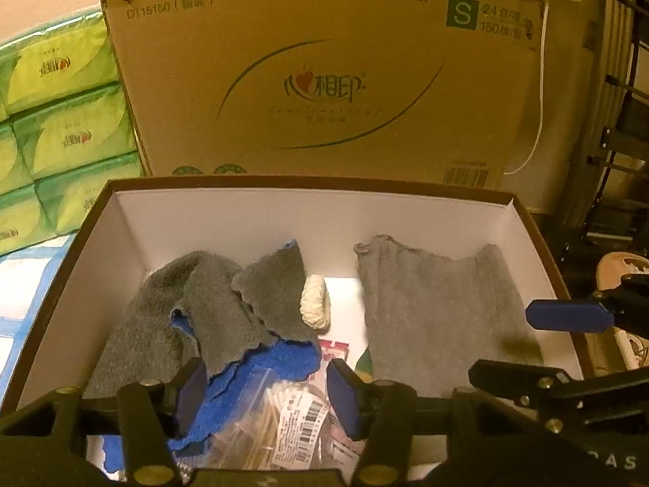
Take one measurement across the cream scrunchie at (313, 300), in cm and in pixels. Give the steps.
Actual size ≈ 4.8 cm
Edges: (315, 274), (315, 330)
Apparent size = 330 - 274 = 56 px
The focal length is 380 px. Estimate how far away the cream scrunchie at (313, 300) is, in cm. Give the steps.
Depth = focal length · actual size / apparent size = 380 · 4.8 / 56 = 32.6 cm
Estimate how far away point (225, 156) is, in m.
0.381
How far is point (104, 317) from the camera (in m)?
0.285
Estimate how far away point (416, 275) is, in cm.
30.3
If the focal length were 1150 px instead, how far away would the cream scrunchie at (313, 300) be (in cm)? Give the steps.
Depth = focal length · actual size / apparent size = 1150 · 4.8 / 56 = 98.6 cm
